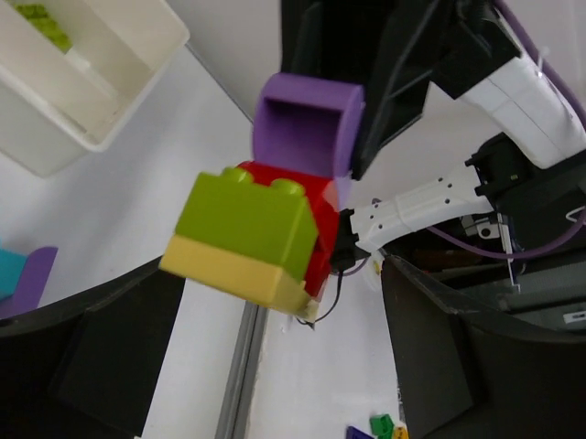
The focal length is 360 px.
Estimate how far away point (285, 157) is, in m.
0.131
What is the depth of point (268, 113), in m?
0.128
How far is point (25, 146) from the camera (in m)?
0.311
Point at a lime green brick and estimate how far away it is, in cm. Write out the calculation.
Position in the image: (263, 223)
Endpoints: (239, 253), (265, 186)
Apparent span = √((265 − 239)² + (253 − 186)²) = 72 px
Physical span ≈ 1.9 cm
Depth = focal length × physical span / apparent span = 360 × 1.9 / 72 = 9.5 cm
